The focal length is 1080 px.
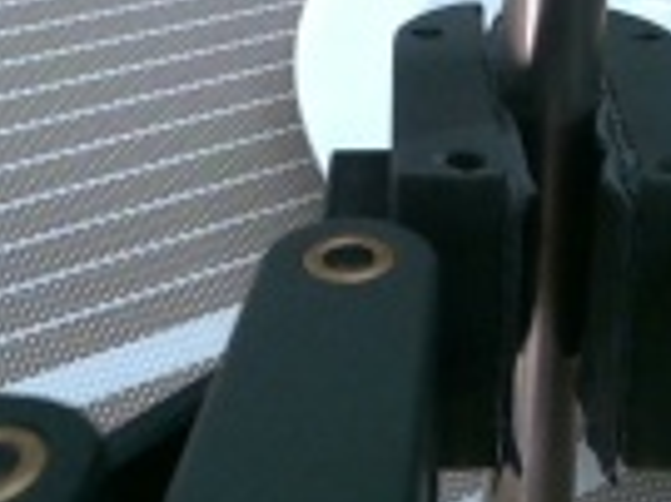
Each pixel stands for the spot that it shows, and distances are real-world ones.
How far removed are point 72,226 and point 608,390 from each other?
0.218 m

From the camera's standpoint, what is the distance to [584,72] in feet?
0.294

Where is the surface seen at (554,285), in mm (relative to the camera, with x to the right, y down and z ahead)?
(20, 3, 96)

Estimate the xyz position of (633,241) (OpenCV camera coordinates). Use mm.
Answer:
(23, -1, 81)

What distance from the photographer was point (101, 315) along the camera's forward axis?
272 millimetres

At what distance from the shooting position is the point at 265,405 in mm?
64

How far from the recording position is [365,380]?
6.5 cm

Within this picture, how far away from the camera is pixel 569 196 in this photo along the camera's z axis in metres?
0.094

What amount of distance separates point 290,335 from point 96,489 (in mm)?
14

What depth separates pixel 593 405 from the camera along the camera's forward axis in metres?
0.094

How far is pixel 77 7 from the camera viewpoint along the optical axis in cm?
33.6

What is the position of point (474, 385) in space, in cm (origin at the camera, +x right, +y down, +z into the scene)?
(1.1, 1.0, 8.5)

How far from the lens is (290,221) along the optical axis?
295 millimetres

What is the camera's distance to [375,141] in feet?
0.892
